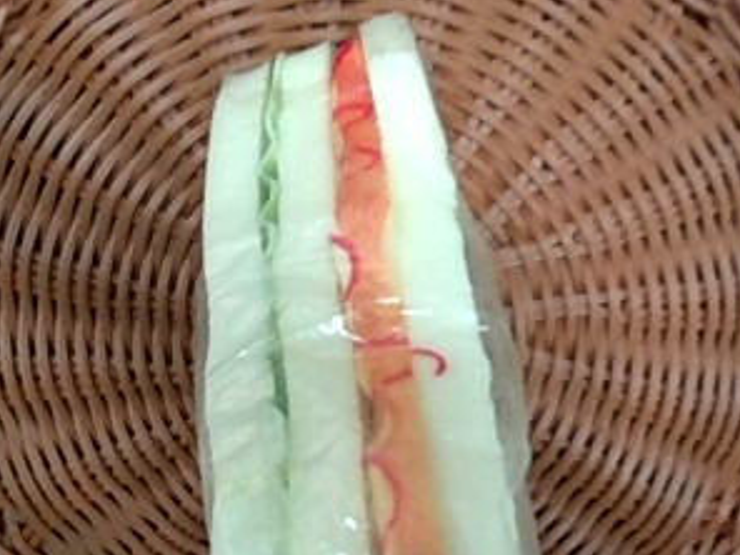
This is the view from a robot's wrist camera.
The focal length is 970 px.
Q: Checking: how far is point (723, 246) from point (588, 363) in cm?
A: 4.4 cm
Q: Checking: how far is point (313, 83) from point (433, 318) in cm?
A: 6.6 cm
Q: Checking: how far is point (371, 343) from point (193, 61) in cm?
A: 10.3 cm
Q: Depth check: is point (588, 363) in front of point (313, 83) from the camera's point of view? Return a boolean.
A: False
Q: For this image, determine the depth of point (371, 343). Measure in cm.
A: 16.2 cm
